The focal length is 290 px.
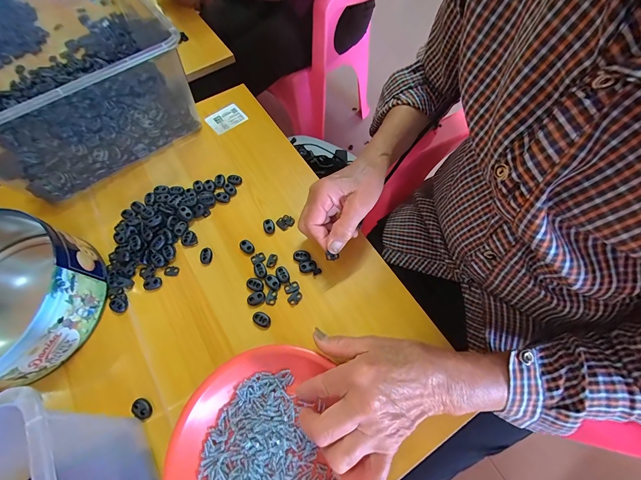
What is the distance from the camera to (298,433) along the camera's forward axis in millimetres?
288

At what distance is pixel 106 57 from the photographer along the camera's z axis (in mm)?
515

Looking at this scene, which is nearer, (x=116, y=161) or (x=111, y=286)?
(x=111, y=286)

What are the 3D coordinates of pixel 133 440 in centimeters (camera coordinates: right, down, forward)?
(-18.7, 20.1, 28.7)

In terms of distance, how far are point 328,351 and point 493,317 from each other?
228 millimetres

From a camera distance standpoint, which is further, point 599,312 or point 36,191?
point 36,191

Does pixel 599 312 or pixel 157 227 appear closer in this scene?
pixel 599 312

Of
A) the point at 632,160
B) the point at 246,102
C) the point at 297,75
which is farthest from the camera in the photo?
the point at 297,75

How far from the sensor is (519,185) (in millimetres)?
207

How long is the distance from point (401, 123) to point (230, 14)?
60.0cm

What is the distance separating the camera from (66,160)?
15.73 inches

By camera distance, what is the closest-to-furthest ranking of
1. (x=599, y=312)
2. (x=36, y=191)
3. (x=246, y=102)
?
(x=599, y=312) < (x=36, y=191) < (x=246, y=102)

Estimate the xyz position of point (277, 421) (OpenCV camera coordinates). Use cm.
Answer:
(-4.3, 18.5, 29.2)

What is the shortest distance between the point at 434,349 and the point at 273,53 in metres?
1.00

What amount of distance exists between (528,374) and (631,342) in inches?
3.75

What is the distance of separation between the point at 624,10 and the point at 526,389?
26.8cm

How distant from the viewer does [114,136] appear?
41.5 centimetres

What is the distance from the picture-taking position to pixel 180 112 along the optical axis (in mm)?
477

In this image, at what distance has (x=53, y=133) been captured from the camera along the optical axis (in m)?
0.42

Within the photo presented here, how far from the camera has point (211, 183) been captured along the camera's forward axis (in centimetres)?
42.0

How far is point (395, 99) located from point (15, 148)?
54.1cm

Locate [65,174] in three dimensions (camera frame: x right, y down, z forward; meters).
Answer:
(-0.351, -0.091, 0.395)

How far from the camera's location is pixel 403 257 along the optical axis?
43.3cm
